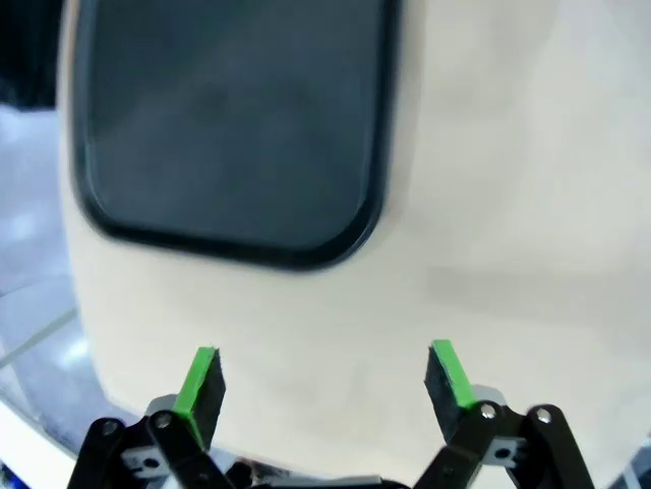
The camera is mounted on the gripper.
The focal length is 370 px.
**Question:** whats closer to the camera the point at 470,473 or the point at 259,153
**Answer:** The point at 470,473.

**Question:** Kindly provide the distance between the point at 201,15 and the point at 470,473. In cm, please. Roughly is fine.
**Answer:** 28 centimetres.

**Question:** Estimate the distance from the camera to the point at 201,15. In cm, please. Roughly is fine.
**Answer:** 21 centimetres.

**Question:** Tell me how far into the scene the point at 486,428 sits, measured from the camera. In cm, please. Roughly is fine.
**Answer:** 8 centimetres.

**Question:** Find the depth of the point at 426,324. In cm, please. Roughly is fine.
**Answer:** 24 centimetres.

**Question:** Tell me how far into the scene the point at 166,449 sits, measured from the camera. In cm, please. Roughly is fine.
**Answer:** 8 centimetres.

